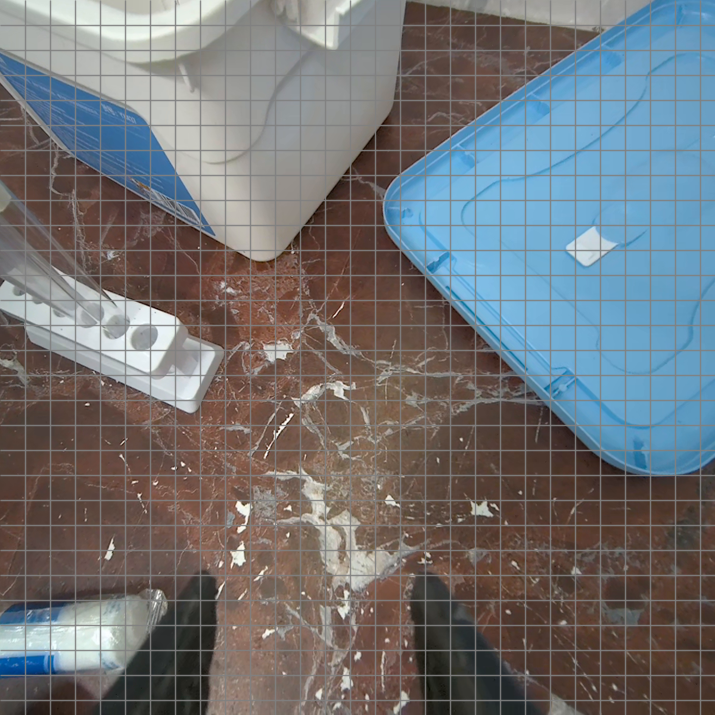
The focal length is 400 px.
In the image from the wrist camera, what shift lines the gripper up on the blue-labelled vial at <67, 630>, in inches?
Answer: 4.8 inches to the left and 4.8 inches down
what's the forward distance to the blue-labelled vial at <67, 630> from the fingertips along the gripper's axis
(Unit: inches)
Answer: approximately 2.6 inches
